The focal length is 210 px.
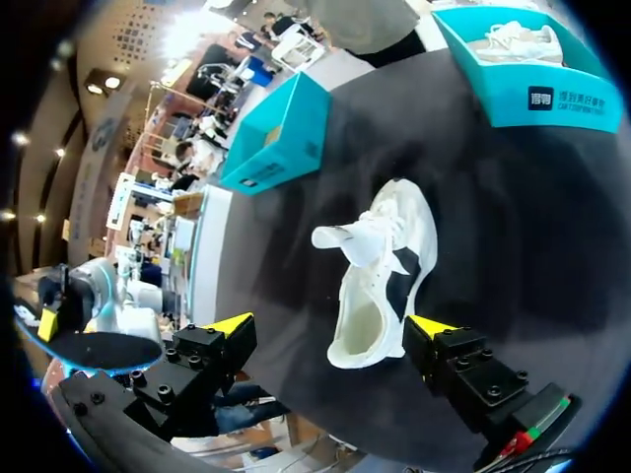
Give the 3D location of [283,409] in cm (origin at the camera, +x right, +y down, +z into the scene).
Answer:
(-32.1, 115.7, 106.6)

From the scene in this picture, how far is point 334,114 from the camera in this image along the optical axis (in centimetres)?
51.7

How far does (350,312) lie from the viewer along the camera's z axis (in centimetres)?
27.8

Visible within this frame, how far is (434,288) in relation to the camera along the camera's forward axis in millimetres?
283

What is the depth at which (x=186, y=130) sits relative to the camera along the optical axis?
4.276 meters

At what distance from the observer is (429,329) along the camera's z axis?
84 mm

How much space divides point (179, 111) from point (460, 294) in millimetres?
7133

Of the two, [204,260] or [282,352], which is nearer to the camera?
[282,352]

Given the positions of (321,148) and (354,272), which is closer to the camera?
(354,272)

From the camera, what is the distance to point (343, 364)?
0.221m

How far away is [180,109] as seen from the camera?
155.86 inches

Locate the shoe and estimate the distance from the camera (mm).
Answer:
[381, 282], 238 mm

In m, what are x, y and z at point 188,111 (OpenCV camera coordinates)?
(-4.151, -3.851, 4.136)

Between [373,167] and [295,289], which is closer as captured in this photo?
[373,167]

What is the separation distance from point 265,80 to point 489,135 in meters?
4.924

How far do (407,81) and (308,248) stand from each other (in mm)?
492

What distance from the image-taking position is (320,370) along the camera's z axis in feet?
1.257

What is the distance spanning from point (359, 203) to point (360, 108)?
0.275 metres
